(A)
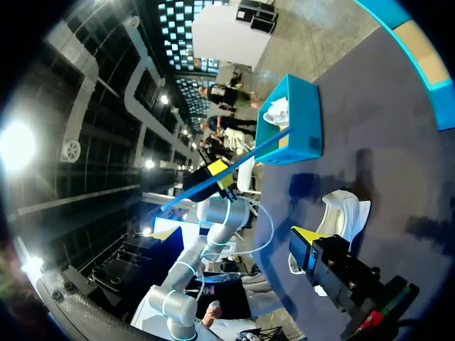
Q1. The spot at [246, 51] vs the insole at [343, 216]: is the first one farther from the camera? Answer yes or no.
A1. yes

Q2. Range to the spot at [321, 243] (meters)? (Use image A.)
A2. 0.07 metres

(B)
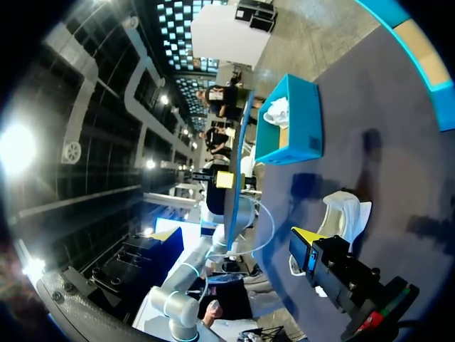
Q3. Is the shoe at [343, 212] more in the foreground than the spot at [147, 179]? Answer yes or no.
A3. yes

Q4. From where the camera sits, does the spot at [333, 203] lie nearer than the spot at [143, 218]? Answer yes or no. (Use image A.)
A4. yes

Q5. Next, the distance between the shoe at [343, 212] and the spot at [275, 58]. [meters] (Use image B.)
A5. 4.23 metres

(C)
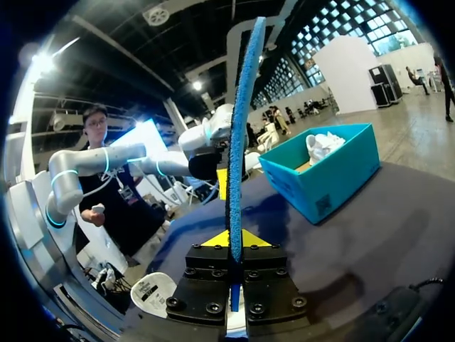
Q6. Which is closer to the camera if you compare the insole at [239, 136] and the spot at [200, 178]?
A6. the insole at [239, 136]

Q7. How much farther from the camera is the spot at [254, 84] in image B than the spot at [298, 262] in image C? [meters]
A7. 4.77 metres

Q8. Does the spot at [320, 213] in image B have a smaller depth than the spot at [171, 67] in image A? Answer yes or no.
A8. yes

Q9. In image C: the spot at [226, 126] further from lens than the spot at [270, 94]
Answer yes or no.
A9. no

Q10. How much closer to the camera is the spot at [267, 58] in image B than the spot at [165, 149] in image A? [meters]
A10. 3.17 metres

